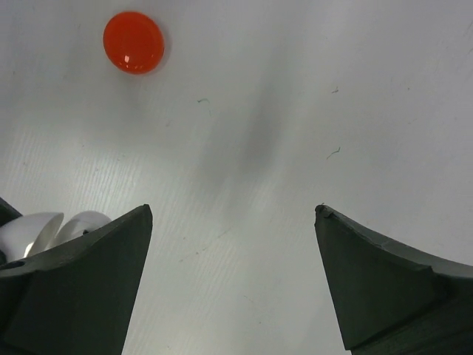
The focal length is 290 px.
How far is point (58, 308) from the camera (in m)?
0.071
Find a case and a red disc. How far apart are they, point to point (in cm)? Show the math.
Case: pixel (44, 225), depth ~ 10.1 cm
Red disc: pixel (133, 42), depth ~ 23.6 cm
Offset across the image ~ 13.0 cm
Depth offset = 23.6 - 10.1 = 13.5 cm
Total distance = sqrt(offset across the image**2 + depth offset**2) = sqrt(13.0**2 + 13.5**2) = 18.7 cm
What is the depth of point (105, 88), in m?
0.258
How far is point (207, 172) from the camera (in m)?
0.279
